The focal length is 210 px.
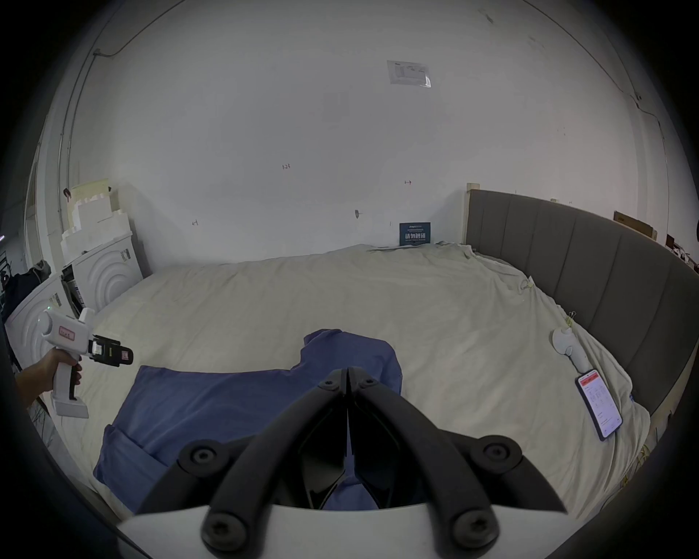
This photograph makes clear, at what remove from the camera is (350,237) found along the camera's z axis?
1.08m

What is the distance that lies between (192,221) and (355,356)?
128.4cm

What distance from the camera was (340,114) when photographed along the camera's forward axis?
0.81 m

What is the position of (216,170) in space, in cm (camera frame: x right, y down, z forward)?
(-75.1, -61.5, 89.7)

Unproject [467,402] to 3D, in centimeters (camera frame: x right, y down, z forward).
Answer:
(19.6, 20.4, 27.1)

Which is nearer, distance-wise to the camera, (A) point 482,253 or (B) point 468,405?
(B) point 468,405

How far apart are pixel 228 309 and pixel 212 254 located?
0.75 metres

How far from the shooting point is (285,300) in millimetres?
616

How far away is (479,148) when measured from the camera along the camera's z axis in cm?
85.5

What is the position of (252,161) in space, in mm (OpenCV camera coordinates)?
(-515, -626, 894)

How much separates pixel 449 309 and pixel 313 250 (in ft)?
2.63

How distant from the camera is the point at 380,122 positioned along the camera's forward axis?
2.716 ft

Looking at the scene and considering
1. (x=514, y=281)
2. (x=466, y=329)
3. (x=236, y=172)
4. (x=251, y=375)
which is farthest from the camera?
(x=236, y=172)

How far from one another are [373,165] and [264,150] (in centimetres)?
56.7

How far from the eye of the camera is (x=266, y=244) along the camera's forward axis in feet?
3.57

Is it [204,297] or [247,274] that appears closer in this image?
[204,297]

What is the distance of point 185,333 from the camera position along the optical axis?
0.47 metres

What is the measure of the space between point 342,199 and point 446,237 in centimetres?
61.6

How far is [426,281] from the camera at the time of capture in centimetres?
64.3

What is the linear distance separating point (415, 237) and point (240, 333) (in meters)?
0.96

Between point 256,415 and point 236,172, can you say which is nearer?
point 256,415

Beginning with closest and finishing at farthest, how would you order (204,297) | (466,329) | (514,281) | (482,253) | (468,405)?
(468,405) → (466,329) → (514,281) → (204,297) → (482,253)

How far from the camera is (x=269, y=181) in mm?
947
